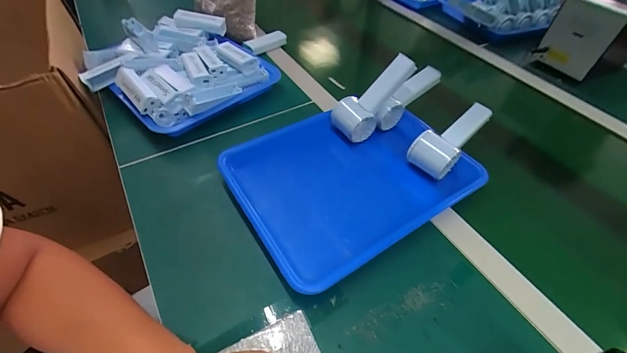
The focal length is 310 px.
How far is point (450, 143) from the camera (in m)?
0.458
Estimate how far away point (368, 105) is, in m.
0.482
